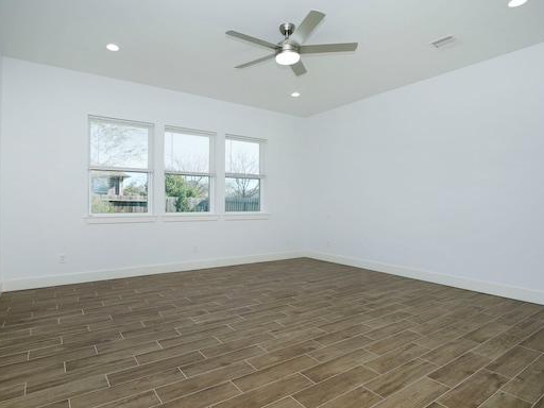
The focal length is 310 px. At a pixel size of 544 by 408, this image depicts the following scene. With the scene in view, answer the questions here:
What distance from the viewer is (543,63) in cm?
370

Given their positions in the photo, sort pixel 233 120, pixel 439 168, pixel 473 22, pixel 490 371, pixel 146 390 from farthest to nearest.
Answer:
pixel 233 120 → pixel 439 168 → pixel 473 22 → pixel 490 371 → pixel 146 390

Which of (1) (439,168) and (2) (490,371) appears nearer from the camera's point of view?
(2) (490,371)

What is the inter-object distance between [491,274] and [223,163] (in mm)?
4202

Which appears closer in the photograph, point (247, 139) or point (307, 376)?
point (307, 376)

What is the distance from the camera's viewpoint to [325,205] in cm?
619

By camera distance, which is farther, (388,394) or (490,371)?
(490,371)

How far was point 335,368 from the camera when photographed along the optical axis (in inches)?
83.5

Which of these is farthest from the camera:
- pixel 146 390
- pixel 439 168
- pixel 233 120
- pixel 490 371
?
pixel 233 120

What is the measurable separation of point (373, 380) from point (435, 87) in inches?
163

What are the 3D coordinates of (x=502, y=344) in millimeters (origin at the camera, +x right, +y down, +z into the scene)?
(1814, 1117, 2601)

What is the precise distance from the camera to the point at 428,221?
184 inches

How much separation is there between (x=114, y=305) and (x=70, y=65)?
314cm

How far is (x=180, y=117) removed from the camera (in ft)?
16.4

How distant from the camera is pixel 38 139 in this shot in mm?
3822

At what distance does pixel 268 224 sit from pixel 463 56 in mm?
3907

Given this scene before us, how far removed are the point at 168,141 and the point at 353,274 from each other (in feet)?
12.0

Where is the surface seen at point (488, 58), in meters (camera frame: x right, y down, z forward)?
(2.66, -1.80, 4.04)

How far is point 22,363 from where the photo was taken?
200cm

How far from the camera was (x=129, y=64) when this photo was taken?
3.93 metres

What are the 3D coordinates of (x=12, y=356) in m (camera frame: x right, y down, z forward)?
(-1.85, 1.09, 2.09)

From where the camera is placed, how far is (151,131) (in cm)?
479

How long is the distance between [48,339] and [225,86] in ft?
12.9
